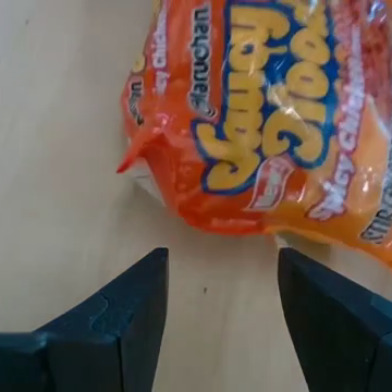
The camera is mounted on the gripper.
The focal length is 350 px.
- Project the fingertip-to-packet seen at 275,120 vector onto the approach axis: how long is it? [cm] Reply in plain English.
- Counting only the direction the gripper points, the packet seen at 275,120 is ahead of the jaw tips by 2.2cm.
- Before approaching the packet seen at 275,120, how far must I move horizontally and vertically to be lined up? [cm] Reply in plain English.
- The in-plane displacement between the gripper axis and the packet seen at 275,120 amounts to 1.8cm right and 4.0cm up.
